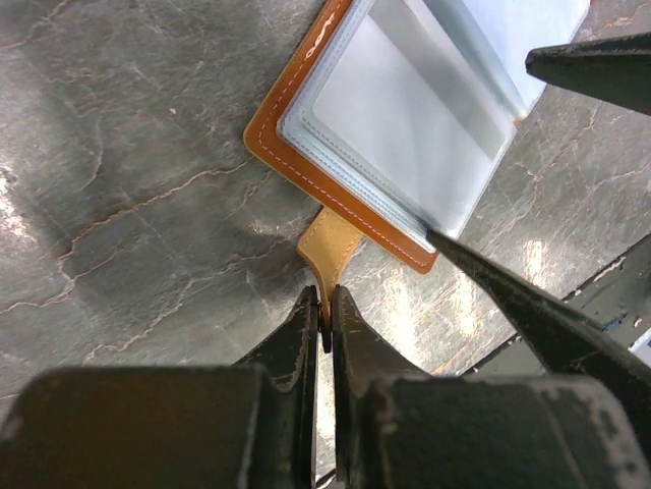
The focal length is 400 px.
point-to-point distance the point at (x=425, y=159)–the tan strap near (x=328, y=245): 51mm.
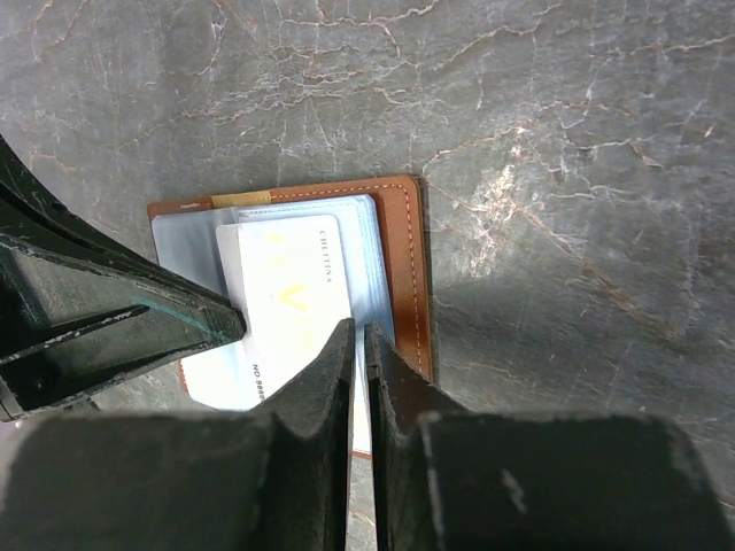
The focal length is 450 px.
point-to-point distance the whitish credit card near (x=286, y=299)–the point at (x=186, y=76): 114mm.
